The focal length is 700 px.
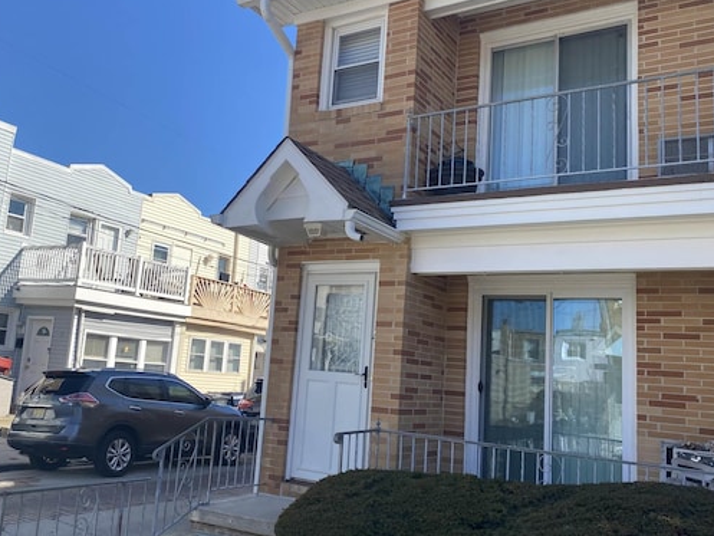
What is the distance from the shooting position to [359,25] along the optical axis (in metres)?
8.09

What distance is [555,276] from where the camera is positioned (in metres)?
7.15

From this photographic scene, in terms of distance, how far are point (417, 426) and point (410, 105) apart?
128 inches

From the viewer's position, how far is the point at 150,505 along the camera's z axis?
8.67 metres

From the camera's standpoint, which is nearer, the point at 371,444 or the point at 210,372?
the point at 371,444

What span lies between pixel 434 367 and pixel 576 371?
4.60ft

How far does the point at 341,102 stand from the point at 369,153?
0.91 m

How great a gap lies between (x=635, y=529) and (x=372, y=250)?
153 inches

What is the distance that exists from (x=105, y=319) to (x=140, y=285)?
1.38 meters

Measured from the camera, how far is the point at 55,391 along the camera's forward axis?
10997 millimetres

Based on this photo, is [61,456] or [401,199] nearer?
[401,199]

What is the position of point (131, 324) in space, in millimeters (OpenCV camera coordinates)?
(-6711, 1666, 20794)

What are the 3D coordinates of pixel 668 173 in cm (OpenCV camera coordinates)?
(292, -89, 662)

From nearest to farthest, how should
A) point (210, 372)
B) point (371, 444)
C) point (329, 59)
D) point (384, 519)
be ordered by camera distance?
point (384, 519), point (371, 444), point (329, 59), point (210, 372)

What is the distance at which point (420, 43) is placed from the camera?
7454mm

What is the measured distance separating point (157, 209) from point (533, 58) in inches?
758

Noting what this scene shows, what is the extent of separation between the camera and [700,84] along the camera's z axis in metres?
6.66

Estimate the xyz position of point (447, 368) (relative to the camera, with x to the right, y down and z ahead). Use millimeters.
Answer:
(958, 1065, 7466)

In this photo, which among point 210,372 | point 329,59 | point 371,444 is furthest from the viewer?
point 210,372

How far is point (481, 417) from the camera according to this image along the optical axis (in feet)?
24.2

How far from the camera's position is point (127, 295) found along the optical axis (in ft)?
65.8

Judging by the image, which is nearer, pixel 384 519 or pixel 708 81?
pixel 384 519

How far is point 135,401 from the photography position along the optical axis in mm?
11424
